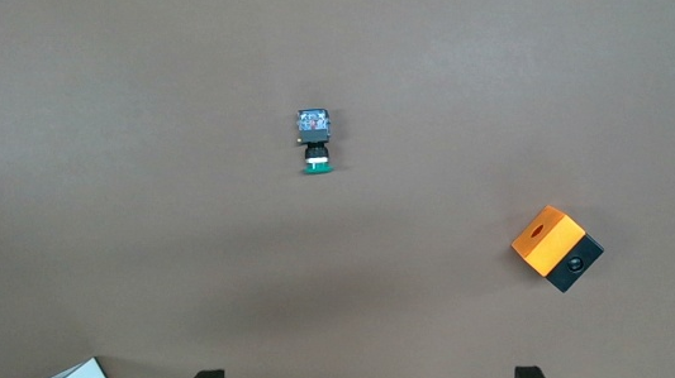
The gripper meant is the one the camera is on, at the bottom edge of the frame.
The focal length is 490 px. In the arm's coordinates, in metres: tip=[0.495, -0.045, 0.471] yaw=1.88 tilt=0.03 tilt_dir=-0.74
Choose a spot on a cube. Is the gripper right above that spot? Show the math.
Cube: at (555, 249)
Going straight down, the gripper lands at: (401, 194)
Error right in the picture ≈ 0.179 m
Error up in the picture ≈ -0.056 m
Picture right, in the arm's axes = (cos(yaw), sin(yaw)) = (cos(1.88), sin(1.88)) = (-0.304, 0.953)
Picture up, in the arm's axes = (-sin(yaw), cos(yaw)) = (-0.953, -0.304)
Move = error right * picture right + error up * picture up = 0.179 * (-0.304, 0.953) + (-0.056) * (-0.953, -0.304) = (-0.001, 0.188) m
Target = tip + move = (0.495, -0.045) + (-0.001, 0.188) = (0.494, 0.143) m
Length of the move = sqrt((-0.001)^2 + 0.188^2) = 0.188 m
Lined up (within 0.02 m)? 0.188 >= 0.02, so no
